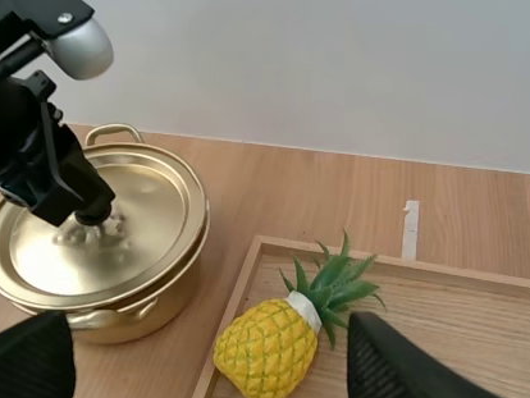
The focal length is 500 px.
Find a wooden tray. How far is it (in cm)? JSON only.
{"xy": [516, 335], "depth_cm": 36.1}
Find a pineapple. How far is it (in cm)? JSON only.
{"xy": [266, 348], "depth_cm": 31.0}
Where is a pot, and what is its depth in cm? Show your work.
Location: (122, 277)
Edges: (23, 310), (195, 174)
Apparent size = sqrt((195 - 23)^2 + (310 - 174)^2) = 219 px
Physical size ≈ 16.2 cm
Distance = focal length * physical size / apparent size = 500 * 16.2 / 219 = 37.0 cm
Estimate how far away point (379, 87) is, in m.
0.467
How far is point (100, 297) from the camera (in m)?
0.332
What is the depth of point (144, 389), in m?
0.364
